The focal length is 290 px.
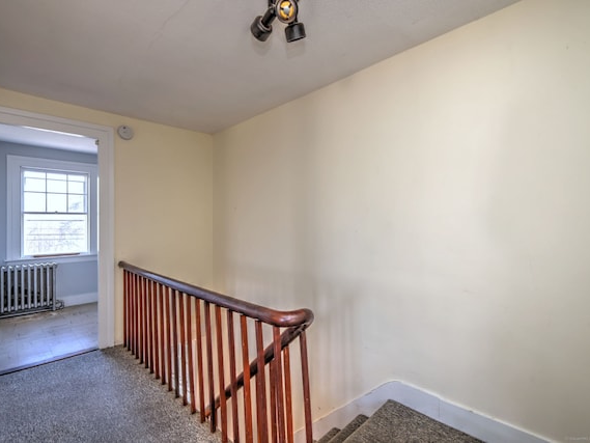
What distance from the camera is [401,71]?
175 cm

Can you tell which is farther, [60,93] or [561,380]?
[60,93]

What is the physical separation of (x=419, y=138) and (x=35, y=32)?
2.17m

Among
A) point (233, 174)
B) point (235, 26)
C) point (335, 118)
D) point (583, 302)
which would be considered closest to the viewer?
point (583, 302)

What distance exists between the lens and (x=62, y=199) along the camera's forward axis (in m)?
4.14

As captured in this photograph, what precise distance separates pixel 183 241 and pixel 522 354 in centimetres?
294

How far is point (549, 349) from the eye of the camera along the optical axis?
1.30 meters

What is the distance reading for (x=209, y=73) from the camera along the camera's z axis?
1.93m

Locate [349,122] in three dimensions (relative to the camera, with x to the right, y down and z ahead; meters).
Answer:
(0.38, -0.69, 2.00)

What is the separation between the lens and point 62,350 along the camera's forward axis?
258 centimetres

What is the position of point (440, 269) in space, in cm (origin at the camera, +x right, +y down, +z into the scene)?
(80, 26, 161)

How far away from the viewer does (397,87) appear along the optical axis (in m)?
1.76

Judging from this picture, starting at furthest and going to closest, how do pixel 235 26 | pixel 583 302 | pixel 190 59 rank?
pixel 190 59 → pixel 235 26 → pixel 583 302

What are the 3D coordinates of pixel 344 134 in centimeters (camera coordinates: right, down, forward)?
(35, -61, 203)

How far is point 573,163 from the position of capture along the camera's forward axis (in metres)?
1.24

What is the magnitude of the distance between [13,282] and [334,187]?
4.37 meters

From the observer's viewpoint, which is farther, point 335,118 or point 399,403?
point 335,118

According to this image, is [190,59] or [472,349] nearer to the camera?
[472,349]

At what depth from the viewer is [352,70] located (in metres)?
1.92

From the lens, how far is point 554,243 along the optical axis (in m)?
1.29

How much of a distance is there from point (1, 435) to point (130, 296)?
115 centimetres

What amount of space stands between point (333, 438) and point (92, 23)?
2.71 meters

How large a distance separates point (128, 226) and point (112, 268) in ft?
1.34
